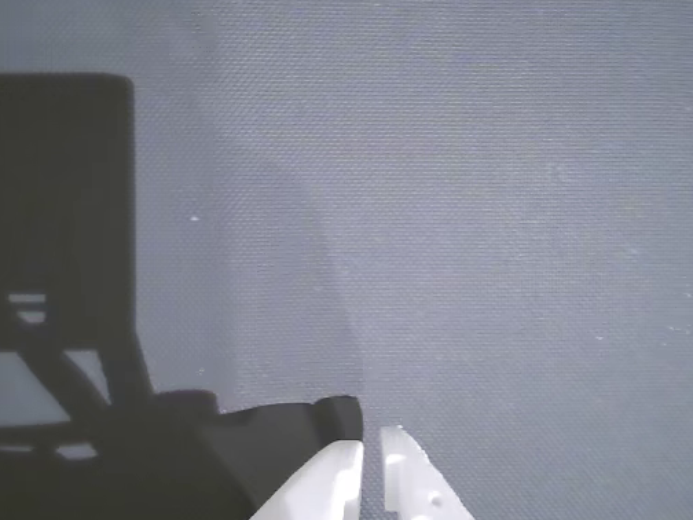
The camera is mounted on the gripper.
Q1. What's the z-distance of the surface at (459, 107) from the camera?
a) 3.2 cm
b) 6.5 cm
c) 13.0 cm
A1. c

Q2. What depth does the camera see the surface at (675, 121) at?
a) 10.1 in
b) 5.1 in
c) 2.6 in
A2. b

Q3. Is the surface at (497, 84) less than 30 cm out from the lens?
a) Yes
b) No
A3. a

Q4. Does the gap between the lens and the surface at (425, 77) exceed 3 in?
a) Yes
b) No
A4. a

